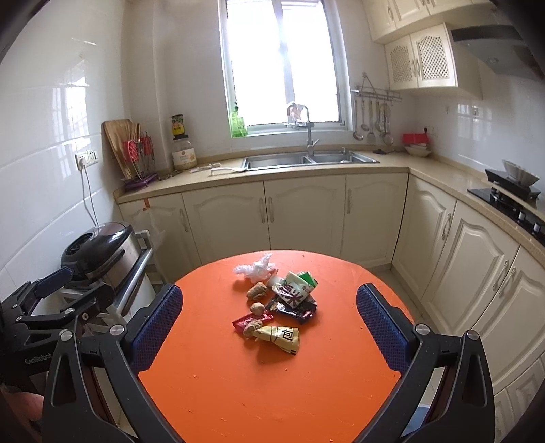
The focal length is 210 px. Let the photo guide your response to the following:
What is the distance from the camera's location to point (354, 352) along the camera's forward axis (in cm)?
28.4

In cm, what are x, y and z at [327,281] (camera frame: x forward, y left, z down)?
(45.5, -13.6, 13.1)

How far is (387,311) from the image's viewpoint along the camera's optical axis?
7.8 cm

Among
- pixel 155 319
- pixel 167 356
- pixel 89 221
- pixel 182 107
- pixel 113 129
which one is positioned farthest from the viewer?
pixel 182 107

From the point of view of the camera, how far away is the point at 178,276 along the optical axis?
127.9 cm

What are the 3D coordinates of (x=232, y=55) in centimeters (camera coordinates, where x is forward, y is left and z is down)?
(122.6, 26.9, -130.9)

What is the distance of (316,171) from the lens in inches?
39.45

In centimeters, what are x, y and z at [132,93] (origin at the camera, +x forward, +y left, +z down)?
(106.3, 97.0, -93.5)

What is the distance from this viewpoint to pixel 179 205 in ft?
3.490

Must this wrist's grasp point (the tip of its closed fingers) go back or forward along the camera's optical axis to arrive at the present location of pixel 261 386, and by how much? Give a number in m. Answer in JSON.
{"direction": "forward", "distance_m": 0.127}

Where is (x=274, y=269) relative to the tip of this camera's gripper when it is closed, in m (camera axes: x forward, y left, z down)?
(0.366, -0.014, 0.072)

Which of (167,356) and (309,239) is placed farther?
(309,239)

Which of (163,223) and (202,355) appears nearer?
(202,355)

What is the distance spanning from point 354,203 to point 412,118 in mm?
1155

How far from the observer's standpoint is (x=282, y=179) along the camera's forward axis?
1.017 meters

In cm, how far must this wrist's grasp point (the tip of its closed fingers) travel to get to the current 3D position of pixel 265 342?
26.9

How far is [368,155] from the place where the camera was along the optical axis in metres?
1.277

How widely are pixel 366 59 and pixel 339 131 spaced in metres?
0.704

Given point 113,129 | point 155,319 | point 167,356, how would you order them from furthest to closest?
point 113,129 → point 167,356 → point 155,319

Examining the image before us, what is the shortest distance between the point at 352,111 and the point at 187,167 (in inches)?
50.92

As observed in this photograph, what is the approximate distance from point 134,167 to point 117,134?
0.257m

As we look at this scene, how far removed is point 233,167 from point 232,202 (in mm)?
255

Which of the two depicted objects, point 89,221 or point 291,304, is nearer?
point 291,304

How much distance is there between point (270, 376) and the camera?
271 mm

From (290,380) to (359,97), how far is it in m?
1.743

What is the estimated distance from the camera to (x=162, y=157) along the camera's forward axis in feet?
4.211

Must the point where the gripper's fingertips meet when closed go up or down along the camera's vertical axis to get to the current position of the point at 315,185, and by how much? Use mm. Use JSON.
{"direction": "up", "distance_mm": 230}
